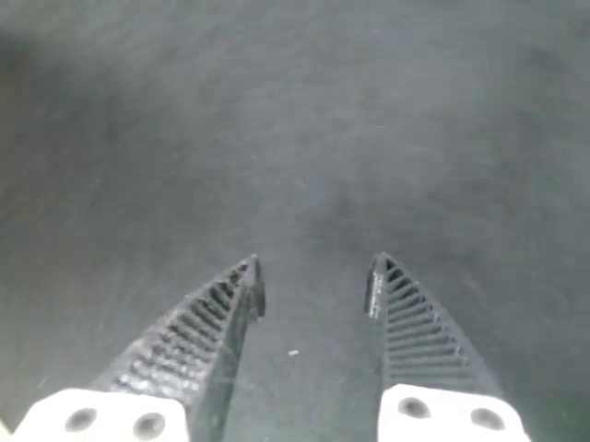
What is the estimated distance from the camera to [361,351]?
0.534ft

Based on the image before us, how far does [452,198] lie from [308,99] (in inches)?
2.76

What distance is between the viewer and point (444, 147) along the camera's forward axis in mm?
166

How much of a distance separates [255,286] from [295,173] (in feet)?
0.202

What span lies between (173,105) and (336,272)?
0.316 ft

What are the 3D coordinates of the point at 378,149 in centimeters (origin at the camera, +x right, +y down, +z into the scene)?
(3.0, -2.9, 16.8)

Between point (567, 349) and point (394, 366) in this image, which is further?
point (567, 349)

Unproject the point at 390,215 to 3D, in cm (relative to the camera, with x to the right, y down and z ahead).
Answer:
(3.4, -0.2, 16.5)

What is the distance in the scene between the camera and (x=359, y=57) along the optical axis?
171 mm

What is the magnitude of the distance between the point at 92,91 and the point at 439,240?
15.6 centimetres

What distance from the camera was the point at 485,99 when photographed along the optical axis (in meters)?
0.166

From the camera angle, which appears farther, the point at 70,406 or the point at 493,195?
the point at 493,195

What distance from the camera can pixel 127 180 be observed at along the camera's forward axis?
0.567 ft

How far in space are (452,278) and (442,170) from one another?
0.043 metres

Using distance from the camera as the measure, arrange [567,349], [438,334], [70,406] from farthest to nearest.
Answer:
1. [567,349]
2. [438,334]
3. [70,406]

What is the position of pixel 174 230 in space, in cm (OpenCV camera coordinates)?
(-5.3, 0.4, 17.0)

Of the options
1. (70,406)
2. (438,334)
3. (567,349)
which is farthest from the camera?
(567,349)

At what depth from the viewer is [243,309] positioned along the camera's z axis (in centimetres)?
11.5

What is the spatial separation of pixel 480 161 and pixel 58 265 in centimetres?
17.6

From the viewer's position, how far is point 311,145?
0.555 ft

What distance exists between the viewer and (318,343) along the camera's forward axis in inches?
6.46

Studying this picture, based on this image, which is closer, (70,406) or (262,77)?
(70,406)

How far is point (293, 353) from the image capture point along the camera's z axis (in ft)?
0.539
